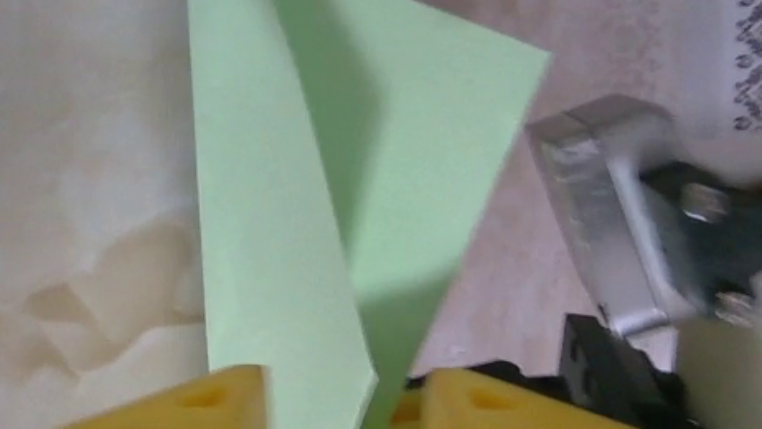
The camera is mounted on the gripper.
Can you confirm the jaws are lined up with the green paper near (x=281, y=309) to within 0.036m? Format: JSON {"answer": true}
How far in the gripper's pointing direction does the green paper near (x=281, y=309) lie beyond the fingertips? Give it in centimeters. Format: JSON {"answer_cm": 2.9}
